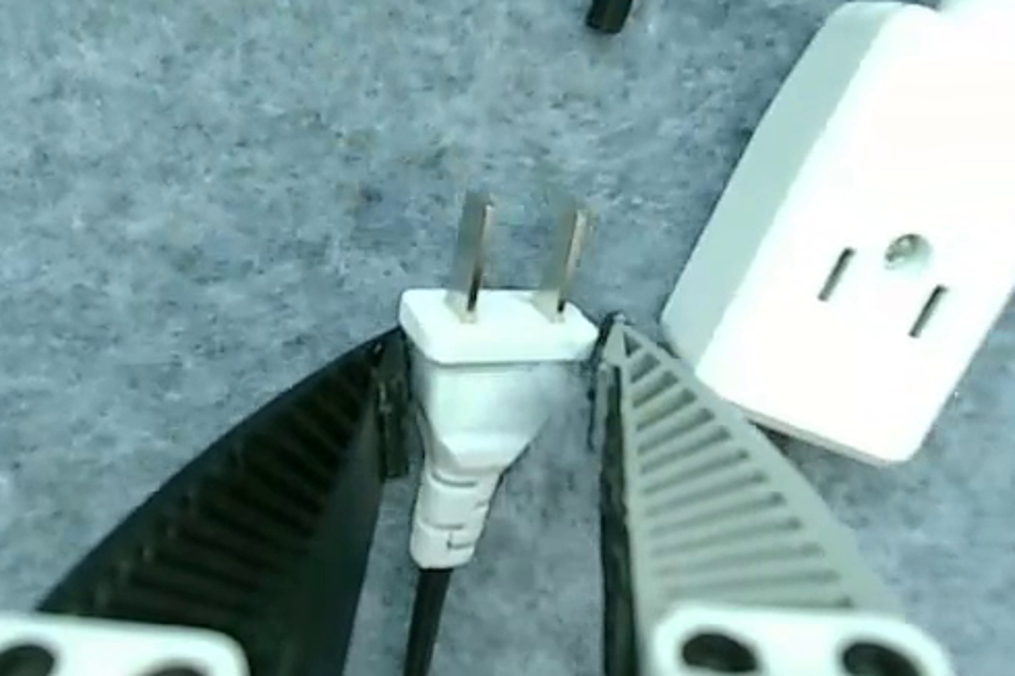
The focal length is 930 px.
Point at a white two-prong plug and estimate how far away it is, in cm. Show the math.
Pixel: (496, 355)
Opposite edges: (413, 384), (573, 377)
Apparent size = √((573 - 413)² + (384 - 377)²) = 160 px
Physical size ≈ 2.0 cm
Distance = focal length · physical size / apparent size = 930 · 2.0 / 160 = 11.6 cm
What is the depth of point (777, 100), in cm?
11.7
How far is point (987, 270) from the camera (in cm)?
10.6
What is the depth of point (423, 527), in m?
0.13
